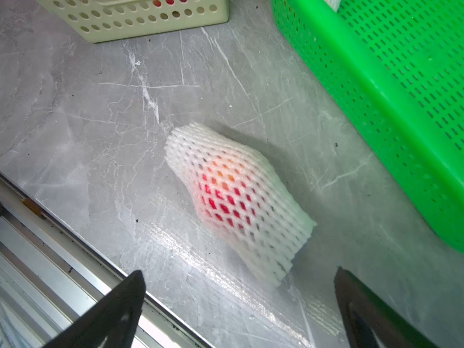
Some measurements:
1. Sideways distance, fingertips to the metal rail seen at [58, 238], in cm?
Left by 21.2 cm.
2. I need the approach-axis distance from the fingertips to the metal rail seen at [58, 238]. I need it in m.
0.105 m.
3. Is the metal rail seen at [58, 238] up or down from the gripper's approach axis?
Down.
